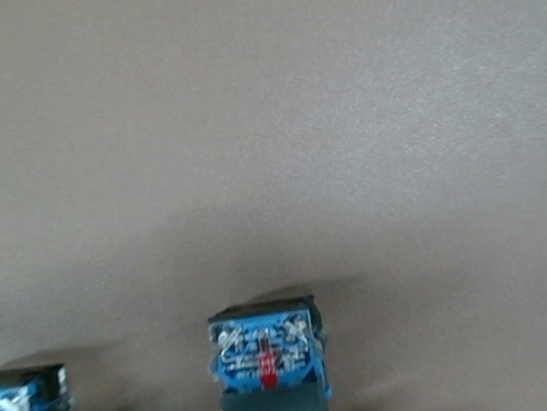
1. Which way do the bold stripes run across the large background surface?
The background surface has no stripes; it is plain.
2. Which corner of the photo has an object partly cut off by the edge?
The bottom left corner
3. In this picture, how far from the camera is the surface at x=533, y=22? I need it in centimetres. Reply in plain English.
Relative to the camera, the surface at x=533, y=22 sits at a depth of 19.3 cm.
4. Estimate how far from the lens the spot located at x=274, y=372 is. I need it in centimetres. Reply in plain English.
The spot located at x=274, y=372 has a depth from the camera of 18.3 cm.
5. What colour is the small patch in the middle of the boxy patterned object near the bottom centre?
The small patch is red.
